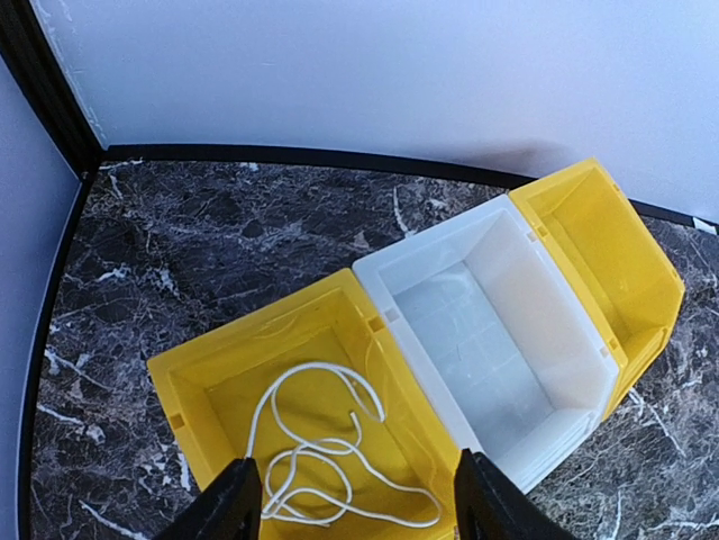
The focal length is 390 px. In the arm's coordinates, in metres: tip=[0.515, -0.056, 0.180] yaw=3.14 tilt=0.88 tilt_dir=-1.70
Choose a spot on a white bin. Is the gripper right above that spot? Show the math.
White bin: at (512, 365)
Spot straight below the gripper: (324, 458)
Offset right in the image ≈ 0.144 m
Offset up in the image ≈ 0.062 m
Image right, in the arm's axes = (cos(yaw), sin(yaw)) = (cos(3.14), sin(3.14)) = (-1.000, 0.002)
Image up, in the arm's axes = (-sin(yaw), cos(yaw)) = (-0.002, -1.000)
Move = offset right × image right + offset up × image up = 0.144 × (-1.000, 0.002) + 0.062 × (-0.002, -1.000) = (-0.144, -0.062) m
Goal = tip + move = (0.515, -0.056) + (-0.144, -0.062) = (0.371, -0.118) m
Length of the move = √((-0.144)² + (-0.062)²) = 0.157 m
Lined up (within 0.02 m)? 0.157 ≥ 0.02, so no
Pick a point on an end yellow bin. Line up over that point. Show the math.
End yellow bin: at (627, 286)
Spot straight below the gripper: (324, 458)
Offset right in the image ≈ 0.265 m
Offset up in the image ≈ 0.118 m
Image right, in the arm's axes = (cos(yaw), sin(yaw)) = (cos(3.14), sin(3.14)) = (-1.000, 0.002)
Image up, in the arm's axes = (-sin(yaw), cos(yaw)) = (-0.002, -1.000)
Move = offset right × image right + offset up × image up = 0.265 × (-1.000, 0.002) + 0.118 × (-0.002, -1.000) = (-0.265, -0.117) m
Goal = tip + move = (0.515, -0.056) + (-0.265, -0.117) = (0.250, -0.173) m
Length of the move = √((-0.265)² + (-0.117)²) = 0.290 m
Lined up before the move (within 0.02 m)? 0.290 ≥ 0.02, so no
